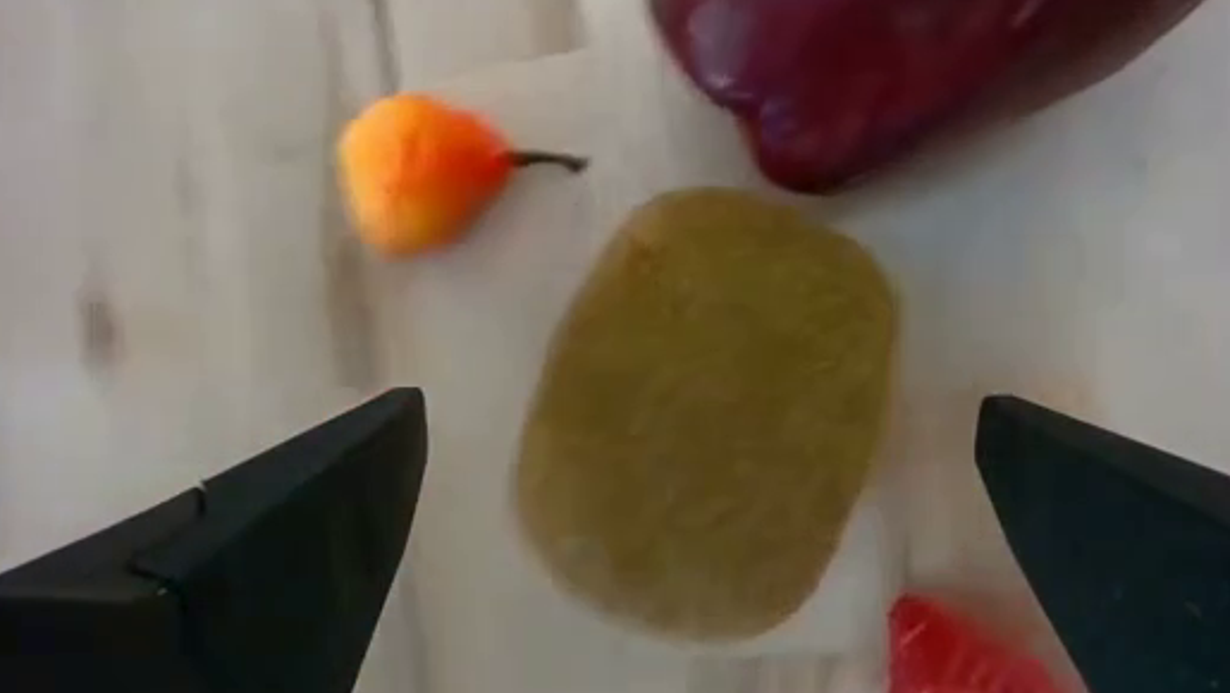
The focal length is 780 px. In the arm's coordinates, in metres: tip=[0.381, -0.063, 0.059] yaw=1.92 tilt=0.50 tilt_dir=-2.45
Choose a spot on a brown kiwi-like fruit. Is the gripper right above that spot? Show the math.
Brown kiwi-like fruit: at (705, 407)
Spot straight below the gripper: (707, 423)
Gap right in the image ≈ 0.000 m
Gap up in the image ≈ 0.002 m
Image right, in the arm's axes = (cos(yaw), sin(yaw)) = (cos(1.92), sin(1.92)) = (-0.342, 0.940)
Image up, in the arm's axes = (-sin(yaw), cos(yaw)) = (-0.940, -0.342)
Move = gap right × image right + gap up × image up = 0.000 × (-0.342, 0.940) + 0.002 × (-0.940, -0.342) = (-0.002, -0.001) m
New position = tip + move = (0.381, -0.063) + (-0.002, -0.001) = (0.379, -0.064) m
Length of the move = √((-0.002)² + (-0.001)²) = 0.002 m
Lined up (within 0.02 m)? 0.002 < 0.02, so yes
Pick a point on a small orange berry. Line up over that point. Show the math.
Small orange berry: at (419, 168)
Spot straight below the gripper: (707, 423)
Gap right in the image ≈ -0.055 m
Gap up in the image ≈ 0.045 m
Image right, in the arm's axes = (cos(yaw), sin(yaw)) = (cos(1.92), sin(1.92)) = (-0.342, 0.940)
Image up, in the arm's axes = (-sin(yaw), cos(yaw)) = (-0.940, -0.342)
Move = gap right × image right + gap up × image up = -0.055 × (-0.342, 0.940) + 0.045 × (-0.940, -0.342) = (-0.023, -0.067) m
New position = tip + move = (0.381, -0.063) + (-0.023, -0.067) = (0.358, -0.130) m
Length of the move = √((-0.023)² + (-0.067)²) = 0.071 m
Lined up already (within 0.02 m)? 0.071 ≥ 0.02, so no
